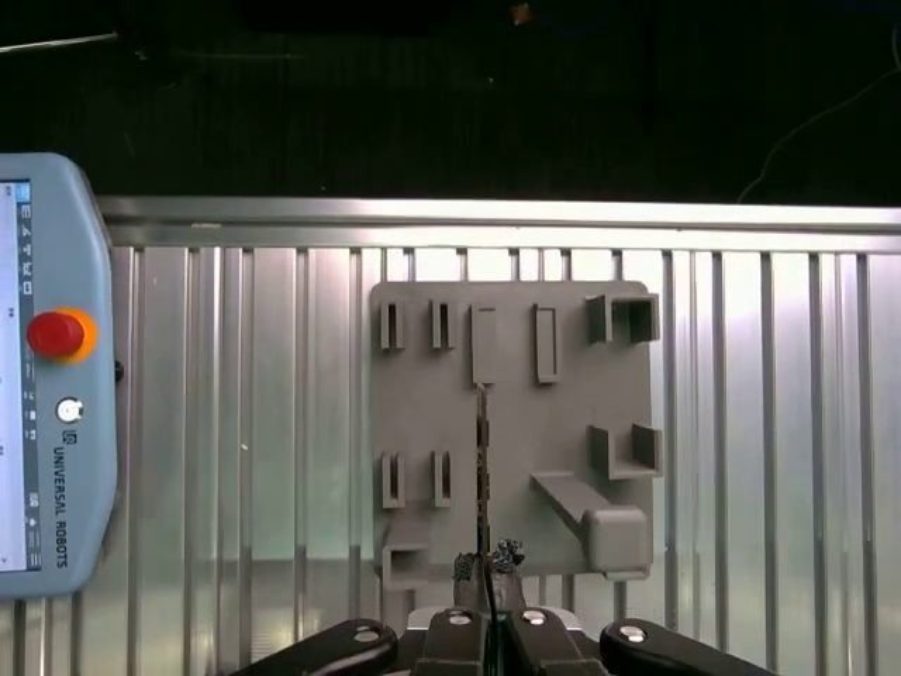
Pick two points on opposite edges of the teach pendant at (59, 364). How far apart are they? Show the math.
Real size ≈ 29.2 cm
Opposite edges: (59, 155), (59, 595)
Size in the image = 595 - 155 = 440 px
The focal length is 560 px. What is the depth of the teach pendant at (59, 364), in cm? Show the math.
Distance from the camera = focal length · real size / size in the image = 560 · 29.2 / 440 = 37.2 cm
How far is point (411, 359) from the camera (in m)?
0.410
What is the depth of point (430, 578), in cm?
40.9
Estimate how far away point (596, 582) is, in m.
0.420
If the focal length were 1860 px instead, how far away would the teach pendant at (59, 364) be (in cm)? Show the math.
Distance from the camera = focal length · real size / size in the image = 1860 · 29.2 / 440 = 123.4 cm
